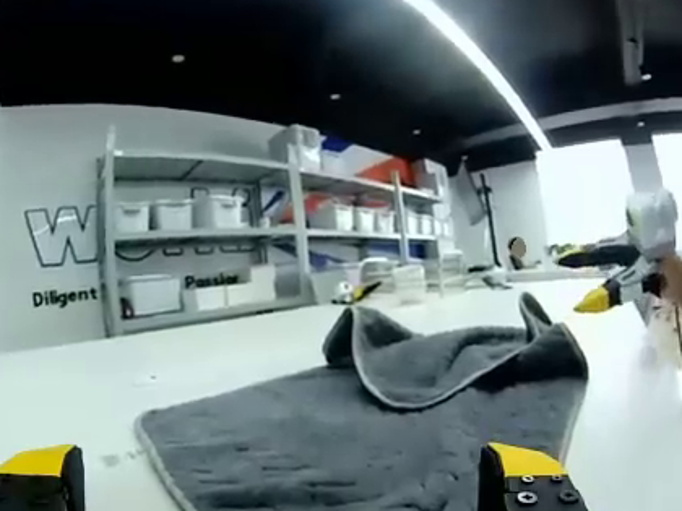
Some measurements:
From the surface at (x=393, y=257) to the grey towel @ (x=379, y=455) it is four hundred forty-five centimetres.
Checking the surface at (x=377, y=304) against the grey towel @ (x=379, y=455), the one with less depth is the grey towel @ (x=379, y=455).
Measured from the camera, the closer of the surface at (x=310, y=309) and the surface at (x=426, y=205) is the surface at (x=310, y=309).
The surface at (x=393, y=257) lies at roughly four hundred sixty centimetres from the camera.
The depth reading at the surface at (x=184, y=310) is two hundred twenty-six centimetres.
